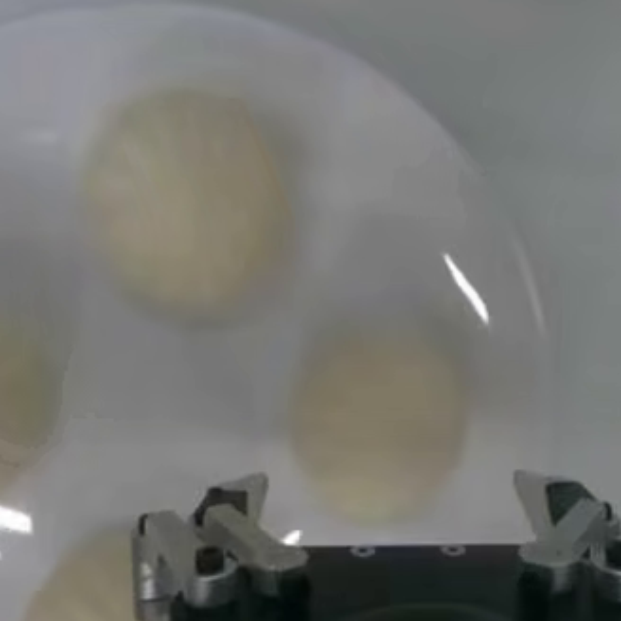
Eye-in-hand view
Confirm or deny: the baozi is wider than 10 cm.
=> no
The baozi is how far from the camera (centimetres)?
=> about 27.8 cm
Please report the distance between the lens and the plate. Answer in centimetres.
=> about 27.9 cm
